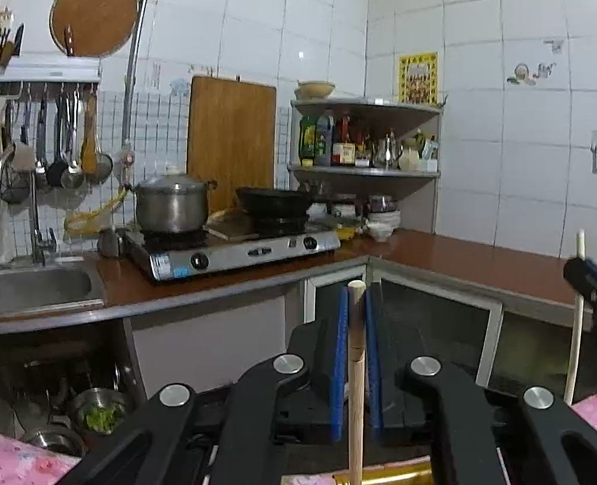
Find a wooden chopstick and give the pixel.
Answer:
(356,419)

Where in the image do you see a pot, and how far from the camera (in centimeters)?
(171,204), 106.0 centimeters

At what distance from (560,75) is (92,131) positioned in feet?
6.208

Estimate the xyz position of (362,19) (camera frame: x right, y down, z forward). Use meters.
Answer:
(0.349, -1.341, 1.880)

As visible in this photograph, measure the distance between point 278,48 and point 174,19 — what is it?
21.79 inches

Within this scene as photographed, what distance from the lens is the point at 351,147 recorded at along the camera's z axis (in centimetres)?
166.2

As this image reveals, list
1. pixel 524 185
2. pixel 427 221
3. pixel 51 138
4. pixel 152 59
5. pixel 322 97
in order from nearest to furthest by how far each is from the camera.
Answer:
pixel 51 138 → pixel 152 59 → pixel 524 185 → pixel 322 97 → pixel 427 221

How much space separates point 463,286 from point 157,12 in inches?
61.05

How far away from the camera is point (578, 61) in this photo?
3.452ft

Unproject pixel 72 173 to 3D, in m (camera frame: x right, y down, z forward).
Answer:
(-0.777, -0.208, 1.053)

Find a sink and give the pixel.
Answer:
(25,289)

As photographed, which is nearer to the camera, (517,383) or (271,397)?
(271,397)

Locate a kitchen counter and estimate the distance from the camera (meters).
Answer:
(215, 283), 1.028 meters

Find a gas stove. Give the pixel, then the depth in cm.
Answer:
(238,248), 110.7 cm

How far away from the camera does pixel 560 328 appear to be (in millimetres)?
879

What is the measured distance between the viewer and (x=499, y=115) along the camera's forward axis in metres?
1.406

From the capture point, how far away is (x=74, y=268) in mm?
1038

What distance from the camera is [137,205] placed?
1079 mm

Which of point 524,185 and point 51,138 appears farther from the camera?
point 524,185

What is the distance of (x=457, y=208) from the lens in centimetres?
165.7

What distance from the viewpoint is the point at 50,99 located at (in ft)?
3.280

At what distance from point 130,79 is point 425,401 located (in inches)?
58.14
